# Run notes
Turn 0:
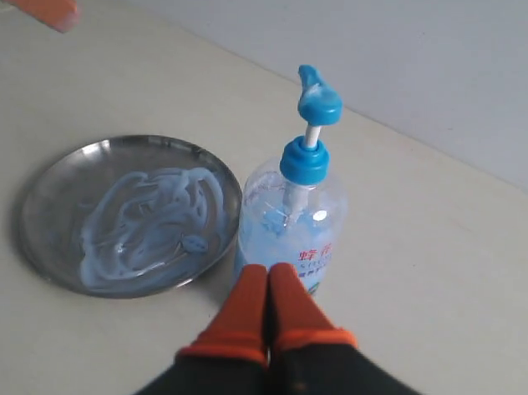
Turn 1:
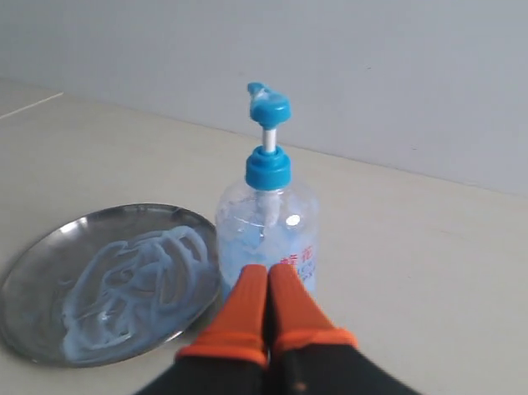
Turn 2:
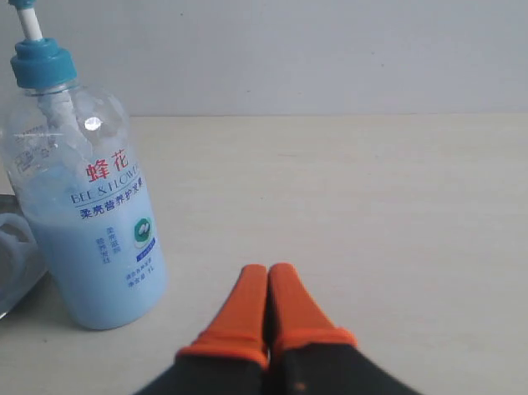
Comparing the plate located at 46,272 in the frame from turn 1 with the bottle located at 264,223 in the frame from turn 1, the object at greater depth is the plate.
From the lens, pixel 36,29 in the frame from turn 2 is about 25.5 centimeters away.
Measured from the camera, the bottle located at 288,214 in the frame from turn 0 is 31.7 centimeters away.
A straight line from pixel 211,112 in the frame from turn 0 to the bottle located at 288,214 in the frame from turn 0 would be 40.7 centimeters long.
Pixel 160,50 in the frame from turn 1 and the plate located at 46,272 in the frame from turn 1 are 49.5 centimeters apart.
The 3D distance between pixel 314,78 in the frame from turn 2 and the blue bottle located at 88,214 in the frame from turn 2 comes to 47.1 centimeters.
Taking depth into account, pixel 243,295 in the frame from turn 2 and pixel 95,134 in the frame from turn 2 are 21.7 centimeters apart.
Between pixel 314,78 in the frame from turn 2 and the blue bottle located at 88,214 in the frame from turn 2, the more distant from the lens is pixel 314,78 in the frame from turn 2.
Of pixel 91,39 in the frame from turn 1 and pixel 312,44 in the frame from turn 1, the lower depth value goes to pixel 312,44 in the frame from turn 1.
